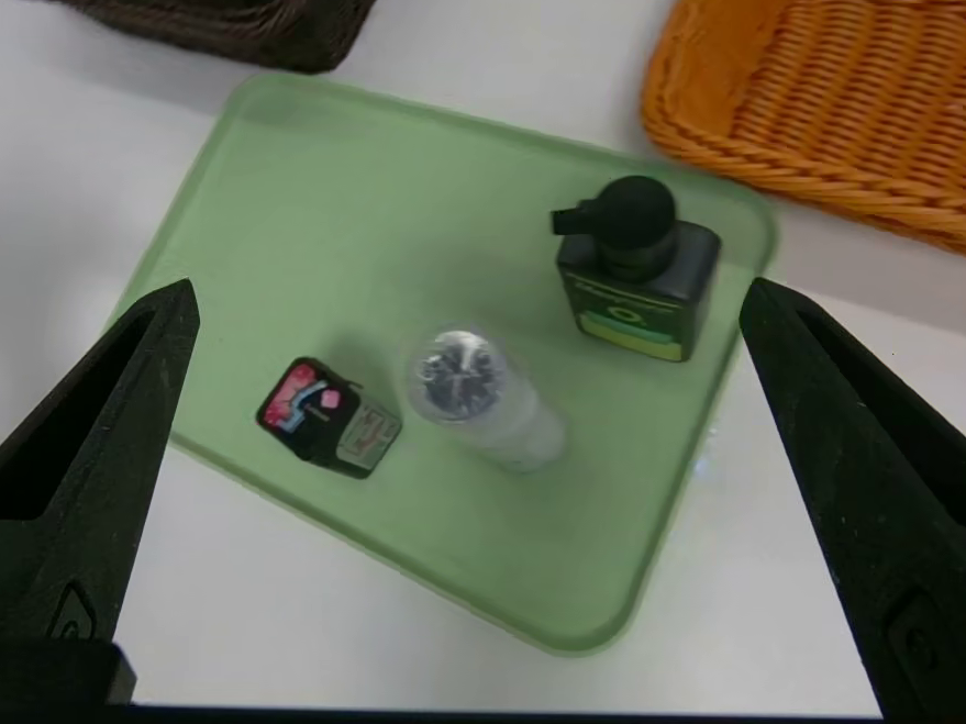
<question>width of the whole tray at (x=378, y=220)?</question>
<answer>27 centimeters</answer>
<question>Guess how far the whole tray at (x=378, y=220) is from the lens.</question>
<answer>46 centimeters</answer>
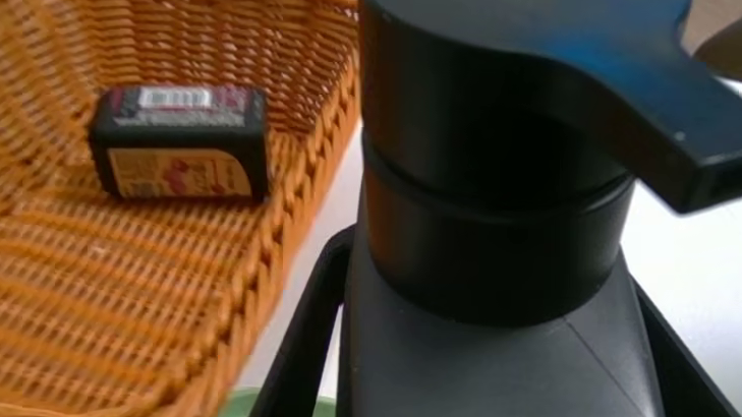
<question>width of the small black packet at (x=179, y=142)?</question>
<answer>5 centimeters</answer>
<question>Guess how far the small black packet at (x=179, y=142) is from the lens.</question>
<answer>30 centimeters</answer>
